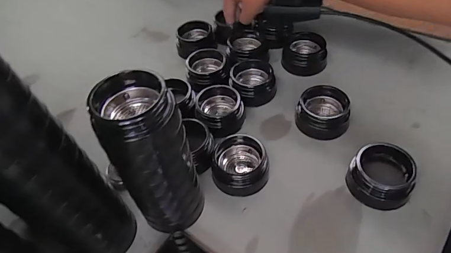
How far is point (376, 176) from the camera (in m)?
0.326
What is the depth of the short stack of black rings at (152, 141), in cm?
29.6
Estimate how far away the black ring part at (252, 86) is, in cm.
45.3
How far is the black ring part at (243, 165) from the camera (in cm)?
36.8
